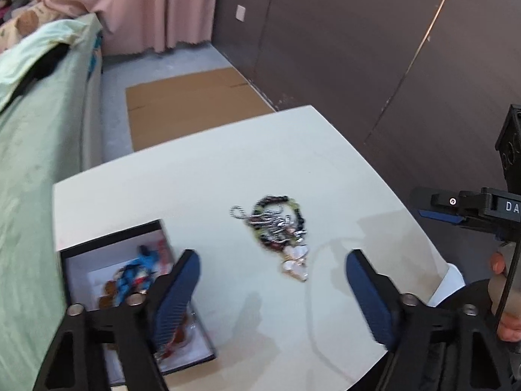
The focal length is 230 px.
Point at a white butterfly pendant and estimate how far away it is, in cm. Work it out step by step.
Location: (295, 253)
Edges: (294, 278), (295, 246)
Span in the image = √((295 - 294)² + (278 - 246)²) = 32 px
Physical span ≈ 3.4 cm
Distance = focal length · physical span / span in the image = 230 · 3.4 / 32 = 24.4 cm
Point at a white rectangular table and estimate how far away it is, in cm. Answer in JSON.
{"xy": [209, 169], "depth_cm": 28.2}
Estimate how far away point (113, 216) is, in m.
0.217
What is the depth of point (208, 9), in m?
1.183
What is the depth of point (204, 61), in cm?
132.5
